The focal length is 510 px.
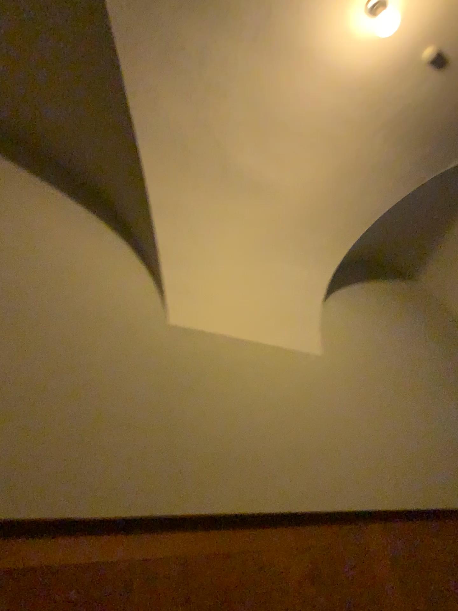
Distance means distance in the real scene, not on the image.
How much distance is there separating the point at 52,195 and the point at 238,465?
195 centimetres

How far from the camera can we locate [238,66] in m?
3.12

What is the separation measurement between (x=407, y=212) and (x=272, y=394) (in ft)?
7.46

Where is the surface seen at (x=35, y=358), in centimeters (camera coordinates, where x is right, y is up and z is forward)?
(-93, -29, 249)

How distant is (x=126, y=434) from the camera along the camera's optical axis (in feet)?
8.32

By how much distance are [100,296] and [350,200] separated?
214 centimetres

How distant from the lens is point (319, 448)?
10.7ft

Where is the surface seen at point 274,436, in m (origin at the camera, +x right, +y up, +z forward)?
(0.28, -0.83, 3.10)

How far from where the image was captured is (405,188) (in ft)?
13.7

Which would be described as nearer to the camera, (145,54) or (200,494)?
(200,494)

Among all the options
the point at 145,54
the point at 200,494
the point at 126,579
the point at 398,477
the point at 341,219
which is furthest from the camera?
the point at 341,219

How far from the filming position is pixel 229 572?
2.42 m

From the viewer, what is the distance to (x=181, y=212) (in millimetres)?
3338

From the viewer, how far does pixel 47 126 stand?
314cm

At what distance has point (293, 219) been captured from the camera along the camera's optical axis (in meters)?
3.81

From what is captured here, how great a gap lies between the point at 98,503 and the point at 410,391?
114 inches

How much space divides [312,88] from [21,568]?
309cm

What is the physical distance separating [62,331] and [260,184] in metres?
1.73

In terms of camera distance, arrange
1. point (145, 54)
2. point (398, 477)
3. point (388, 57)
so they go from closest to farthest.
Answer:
point (145, 54) < point (388, 57) < point (398, 477)

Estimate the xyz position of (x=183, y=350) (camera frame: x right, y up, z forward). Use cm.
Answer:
(-26, -31, 306)

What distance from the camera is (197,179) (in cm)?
335

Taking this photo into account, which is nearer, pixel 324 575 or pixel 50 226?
pixel 324 575

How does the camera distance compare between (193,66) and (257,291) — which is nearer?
(193,66)
